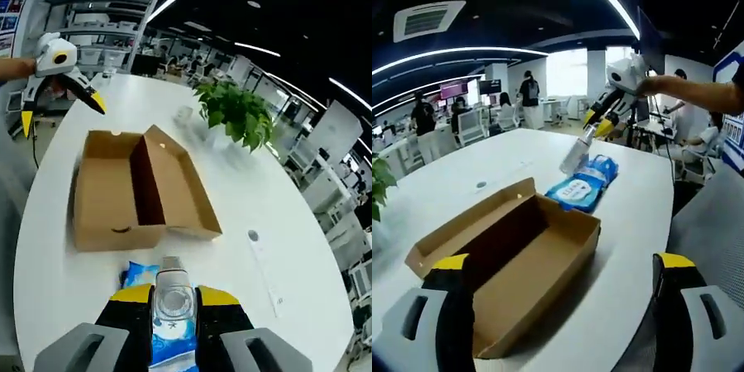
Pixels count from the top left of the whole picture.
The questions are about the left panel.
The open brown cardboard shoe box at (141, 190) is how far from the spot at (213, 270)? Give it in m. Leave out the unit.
0.249
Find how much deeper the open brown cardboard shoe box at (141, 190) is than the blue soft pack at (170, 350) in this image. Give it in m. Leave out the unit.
0.229
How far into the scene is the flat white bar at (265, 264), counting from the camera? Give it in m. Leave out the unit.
0.419
